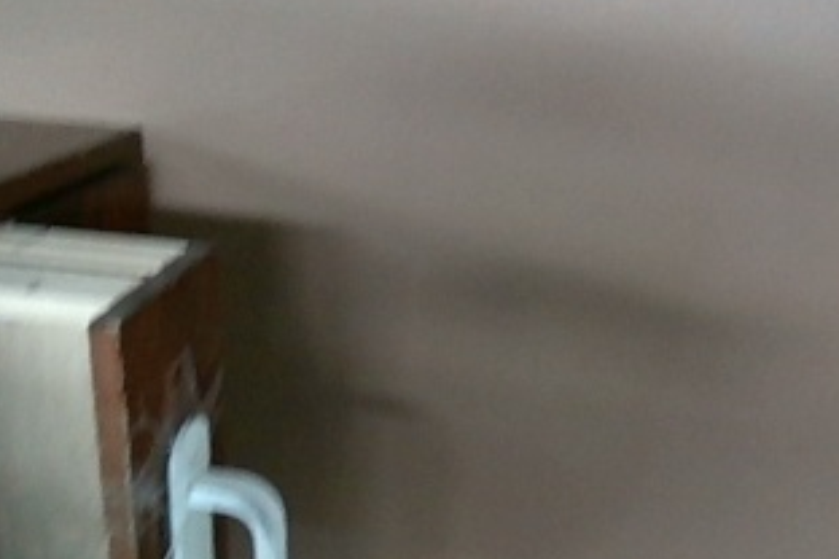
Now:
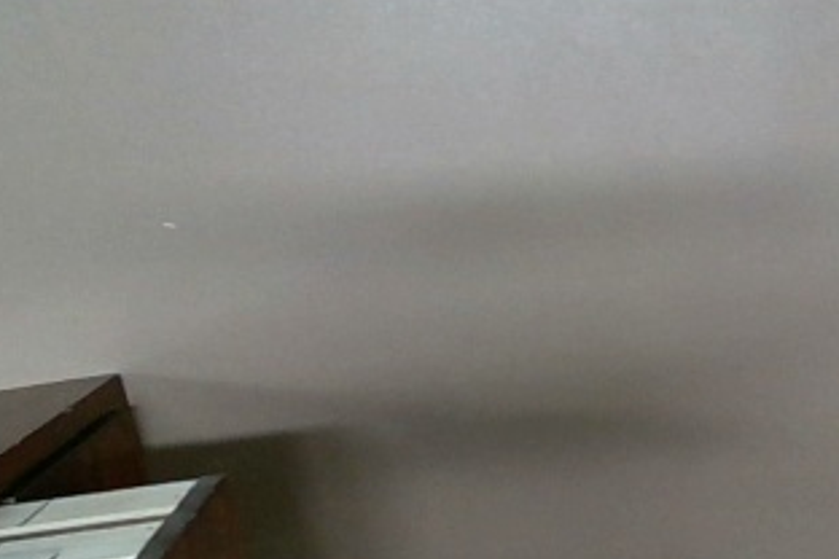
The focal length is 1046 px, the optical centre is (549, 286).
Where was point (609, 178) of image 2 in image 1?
[659, 46]
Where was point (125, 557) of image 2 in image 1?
[98, 307]
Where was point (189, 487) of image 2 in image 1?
[177, 253]
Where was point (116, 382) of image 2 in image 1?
[135, 137]
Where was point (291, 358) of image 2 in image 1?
[308, 151]
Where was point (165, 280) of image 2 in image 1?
[200, 45]
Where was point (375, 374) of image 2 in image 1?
[385, 186]
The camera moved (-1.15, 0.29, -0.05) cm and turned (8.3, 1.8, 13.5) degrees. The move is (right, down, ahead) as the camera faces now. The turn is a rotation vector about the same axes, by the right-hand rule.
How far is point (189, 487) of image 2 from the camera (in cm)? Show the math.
Same point in image 1: (177, 253)
Lens distortion: small
Corrected for the turn = (177, 253) rotated by (-8.3, -1.8, -13.5) degrees = (156, 498)
Parallax in x = 156 - 189 = -33 px
Pixels from centre = 156 - 549 = -393 px
Depth = (focal length * move right - pixels from centre * move ahead) / parallax = (1046 * (-1.15) - (-393) * (-0.05)) / (-33) = (-1202.9 - 19.65) / (-33) = -1222.55 / (-33) = 37.0 cm
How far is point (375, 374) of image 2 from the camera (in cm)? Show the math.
Same point in image 1: (385, 186)
Lens distortion: small
Corrected for the turn = (385, 186) rotated by (-8.3, -1.8, -13.5) degrees = (350, 381)
Parallax in x = 350 - 375 = -25 px
Pixels from centre = 350 - 549 = -199 px
Depth = (focal length * move right - pixels from centre * move ahead) / parallax = (1046 * (-1.15) - (-199) * (-0.05)) / (-25) = (-1202.9 - 9.95) / (-25) = -1212.85 / (-25) = 48.5 cm
